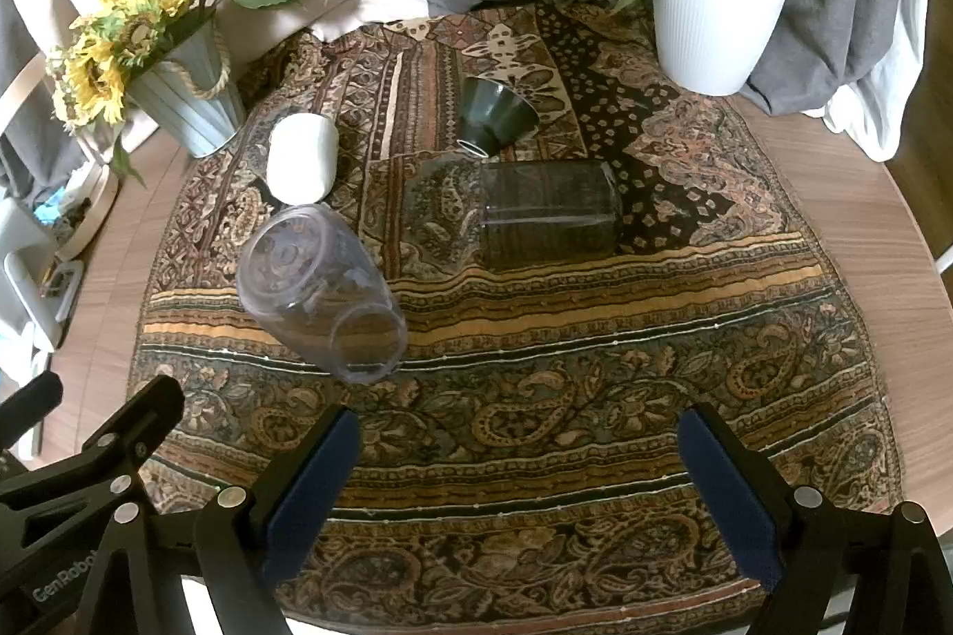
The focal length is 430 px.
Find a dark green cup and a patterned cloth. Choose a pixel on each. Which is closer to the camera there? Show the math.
Dark green cup: at (495, 116), depth: about 33.2 cm
Patterned cloth: at (521, 505), depth: about 23.1 cm
Compare the depths: 23.1 < 33.2
Closer: patterned cloth
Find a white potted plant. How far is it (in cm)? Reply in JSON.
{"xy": [713, 44], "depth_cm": 33.9}
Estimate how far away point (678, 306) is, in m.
0.29
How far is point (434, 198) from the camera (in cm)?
34.4
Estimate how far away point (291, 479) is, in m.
0.07
